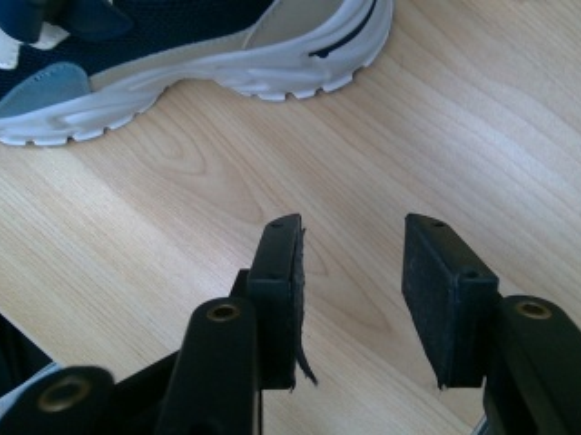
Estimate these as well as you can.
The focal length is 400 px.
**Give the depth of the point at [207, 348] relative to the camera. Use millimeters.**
63 millimeters

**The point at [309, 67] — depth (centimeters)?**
17 centimeters

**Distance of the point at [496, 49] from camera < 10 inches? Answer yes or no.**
Yes

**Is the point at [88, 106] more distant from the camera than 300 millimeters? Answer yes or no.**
No

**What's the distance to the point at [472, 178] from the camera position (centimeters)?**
18 centimeters

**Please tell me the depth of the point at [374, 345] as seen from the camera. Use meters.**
0.18 meters

